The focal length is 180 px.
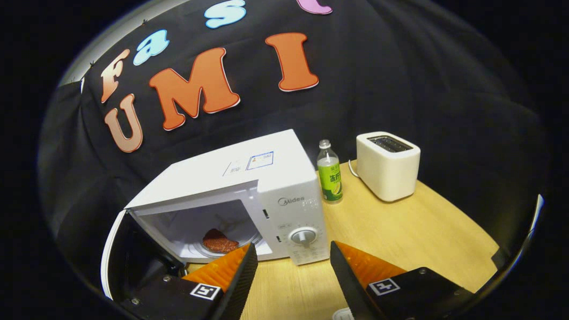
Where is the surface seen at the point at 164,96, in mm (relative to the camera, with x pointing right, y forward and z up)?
(-479, 513, 298)

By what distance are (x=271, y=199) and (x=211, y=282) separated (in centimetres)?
14.9

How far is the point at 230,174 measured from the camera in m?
0.27

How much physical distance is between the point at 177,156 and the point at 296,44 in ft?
2.28

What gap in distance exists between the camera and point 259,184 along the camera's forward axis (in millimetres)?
218

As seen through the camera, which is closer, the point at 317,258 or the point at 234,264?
the point at 234,264

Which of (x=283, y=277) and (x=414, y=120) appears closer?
(x=283, y=277)

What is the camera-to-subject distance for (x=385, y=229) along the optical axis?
32.5 centimetres

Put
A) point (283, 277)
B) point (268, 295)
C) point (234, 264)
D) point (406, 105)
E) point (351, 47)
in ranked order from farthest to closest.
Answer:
point (406, 105)
point (351, 47)
point (283, 277)
point (268, 295)
point (234, 264)

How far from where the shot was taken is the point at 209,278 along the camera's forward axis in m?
0.07

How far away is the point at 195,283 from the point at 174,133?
0.69 m

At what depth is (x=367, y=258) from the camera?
0.305 feet

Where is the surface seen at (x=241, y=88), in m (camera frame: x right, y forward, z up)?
(-0.157, 0.559, 0.295)

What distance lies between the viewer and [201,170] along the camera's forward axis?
1.084 ft

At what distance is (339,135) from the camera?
2.173ft

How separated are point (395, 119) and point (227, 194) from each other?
0.76 m

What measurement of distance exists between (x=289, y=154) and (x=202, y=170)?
0.602 ft

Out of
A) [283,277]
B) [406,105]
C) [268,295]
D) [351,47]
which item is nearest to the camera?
[268,295]

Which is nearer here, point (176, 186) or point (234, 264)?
point (234, 264)

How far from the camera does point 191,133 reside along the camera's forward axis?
59.9 cm

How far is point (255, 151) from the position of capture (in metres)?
0.36

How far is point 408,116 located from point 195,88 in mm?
924

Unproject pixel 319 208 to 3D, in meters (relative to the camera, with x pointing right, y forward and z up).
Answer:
(0.050, 0.229, -0.077)
